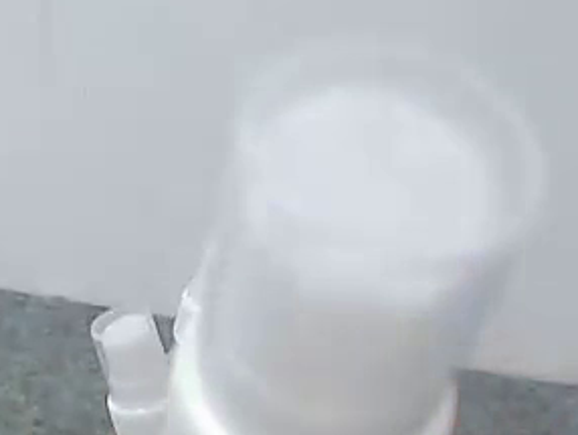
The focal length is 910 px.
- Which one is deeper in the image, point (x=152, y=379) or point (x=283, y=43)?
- Point (x=283, y=43)
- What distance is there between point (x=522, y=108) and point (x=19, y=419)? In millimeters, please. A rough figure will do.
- 287 millimetres
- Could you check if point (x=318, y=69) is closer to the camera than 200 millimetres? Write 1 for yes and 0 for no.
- 0
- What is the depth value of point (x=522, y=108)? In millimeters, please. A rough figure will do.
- 443 millimetres
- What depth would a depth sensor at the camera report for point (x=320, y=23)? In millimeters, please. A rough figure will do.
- 447 millimetres
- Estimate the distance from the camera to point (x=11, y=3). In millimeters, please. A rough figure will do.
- 476 millimetres
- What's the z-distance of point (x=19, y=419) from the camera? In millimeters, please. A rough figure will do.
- 441 millimetres
